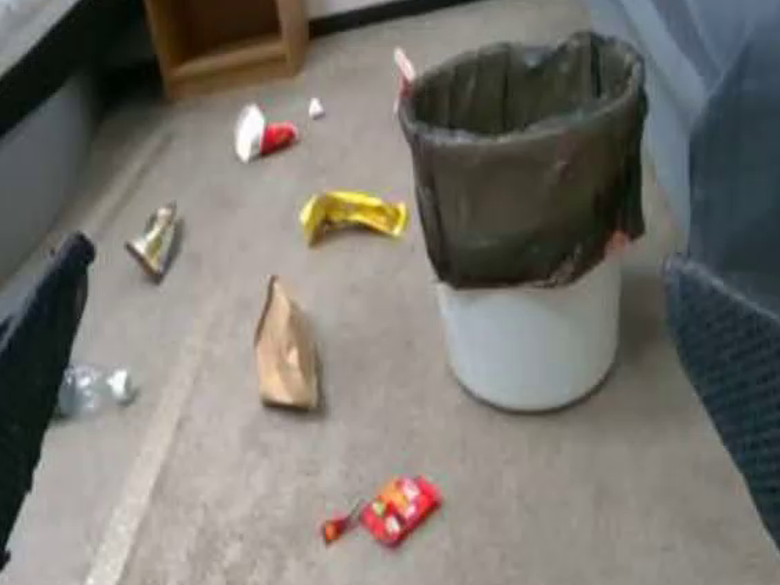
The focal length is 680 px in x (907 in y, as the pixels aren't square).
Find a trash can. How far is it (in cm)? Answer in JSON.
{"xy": [526, 135], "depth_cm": 60.0}
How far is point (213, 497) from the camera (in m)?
0.76
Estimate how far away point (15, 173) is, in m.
1.36
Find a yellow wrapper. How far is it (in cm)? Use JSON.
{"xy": [333, 211], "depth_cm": 113.4}
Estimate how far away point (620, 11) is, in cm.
115.2
